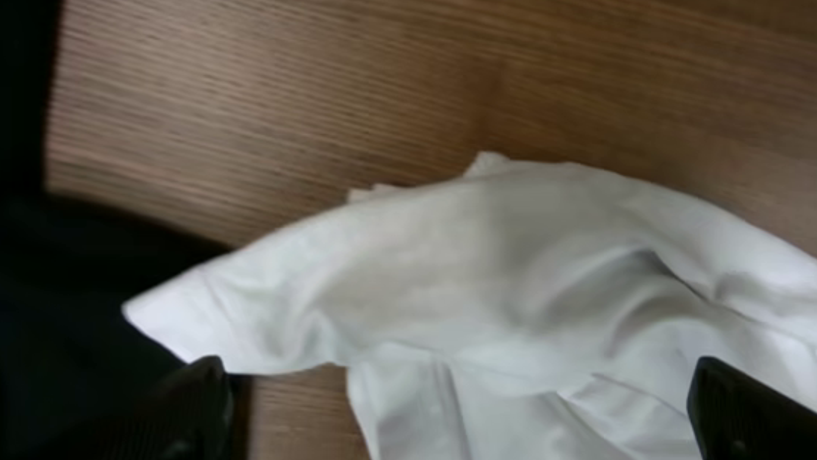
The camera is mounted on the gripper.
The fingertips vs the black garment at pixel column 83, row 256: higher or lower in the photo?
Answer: lower
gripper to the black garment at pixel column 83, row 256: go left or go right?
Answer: left
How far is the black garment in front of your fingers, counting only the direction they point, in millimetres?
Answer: about 48mm
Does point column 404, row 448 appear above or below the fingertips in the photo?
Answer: below
